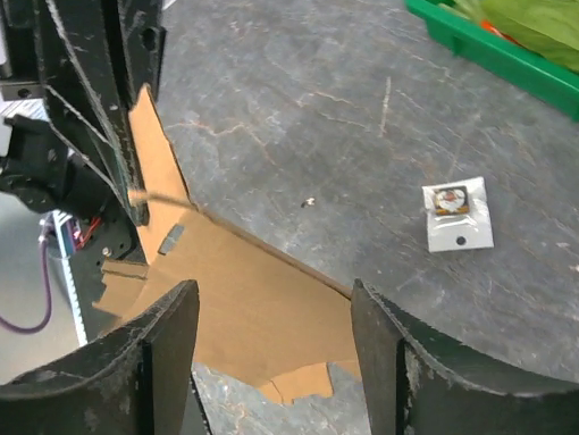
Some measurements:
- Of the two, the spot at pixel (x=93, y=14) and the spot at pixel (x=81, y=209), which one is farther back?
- The spot at pixel (x=81, y=209).
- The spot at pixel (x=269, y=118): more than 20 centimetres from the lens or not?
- Yes.
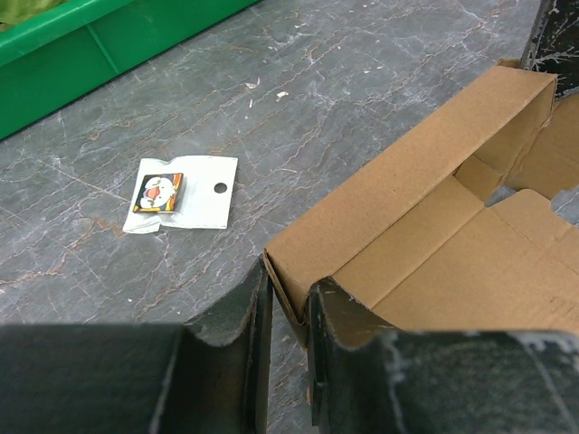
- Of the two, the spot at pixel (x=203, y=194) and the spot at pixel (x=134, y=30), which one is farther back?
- The spot at pixel (x=134, y=30).
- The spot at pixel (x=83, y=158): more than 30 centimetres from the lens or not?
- No.
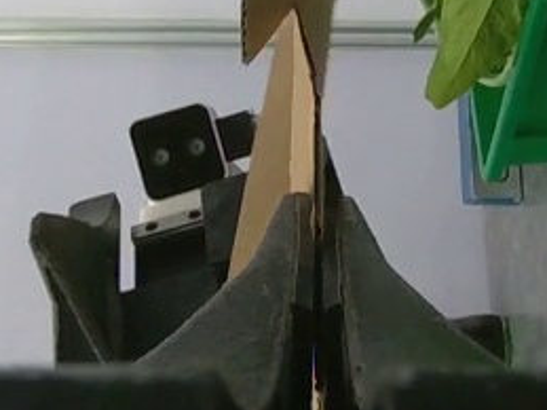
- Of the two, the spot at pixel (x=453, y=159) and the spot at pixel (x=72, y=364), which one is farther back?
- The spot at pixel (x=453, y=159).
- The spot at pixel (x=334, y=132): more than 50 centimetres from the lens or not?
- Yes.
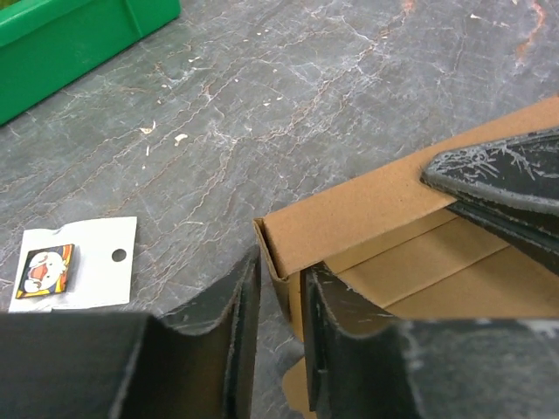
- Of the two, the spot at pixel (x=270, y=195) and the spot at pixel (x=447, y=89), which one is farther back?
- The spot at pixel (x=447, y=89).
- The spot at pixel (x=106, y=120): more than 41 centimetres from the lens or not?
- No.
